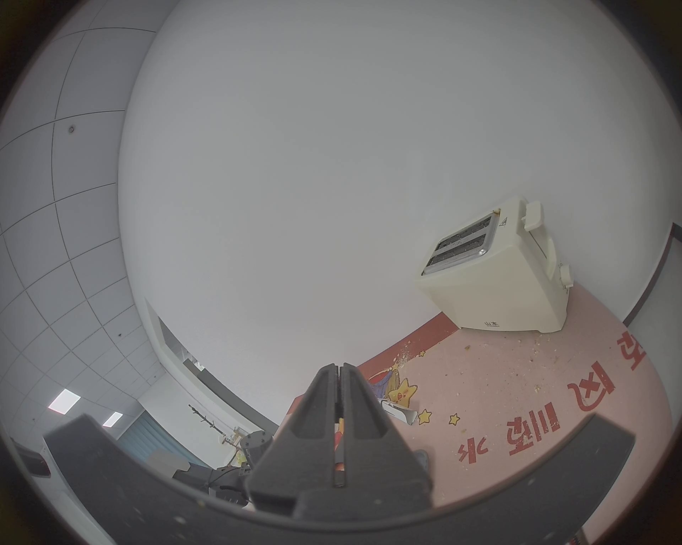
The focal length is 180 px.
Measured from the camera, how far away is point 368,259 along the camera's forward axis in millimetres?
439

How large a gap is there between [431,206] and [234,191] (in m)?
0.525

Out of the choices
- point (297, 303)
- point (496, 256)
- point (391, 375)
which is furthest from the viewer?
point (297, 303)

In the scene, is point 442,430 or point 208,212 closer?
point 442,430

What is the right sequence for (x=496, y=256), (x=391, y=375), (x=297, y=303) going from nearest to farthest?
1. (x=496, y=256)
2. (x=391, y=375)
3. (x=297, y=303)

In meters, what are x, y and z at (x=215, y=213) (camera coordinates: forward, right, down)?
(0.529, -0.416, -0.200)

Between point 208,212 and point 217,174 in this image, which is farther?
point 208,212

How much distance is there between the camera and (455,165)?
29.5 cm

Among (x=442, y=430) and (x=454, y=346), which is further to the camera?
(x=454, y=346)

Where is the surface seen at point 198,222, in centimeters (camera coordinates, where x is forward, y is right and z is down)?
(57.5, -53.1, -19.0)

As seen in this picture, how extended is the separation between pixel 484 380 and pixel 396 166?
1.359 feet

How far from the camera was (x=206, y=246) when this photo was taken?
0.610m

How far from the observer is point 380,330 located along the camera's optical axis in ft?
1.703

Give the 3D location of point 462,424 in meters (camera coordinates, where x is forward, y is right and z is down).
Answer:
(0.190, 0.177, 0.222)

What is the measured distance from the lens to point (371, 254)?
432 mm

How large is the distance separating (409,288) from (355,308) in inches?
6.25

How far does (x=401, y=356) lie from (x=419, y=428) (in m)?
0.217

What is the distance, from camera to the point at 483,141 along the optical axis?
25.3cm

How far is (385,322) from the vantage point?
0.503m

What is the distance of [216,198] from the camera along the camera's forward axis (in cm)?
50.3

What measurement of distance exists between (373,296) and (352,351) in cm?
23.4

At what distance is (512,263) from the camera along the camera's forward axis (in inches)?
6.27

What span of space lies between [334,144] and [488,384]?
523 mm
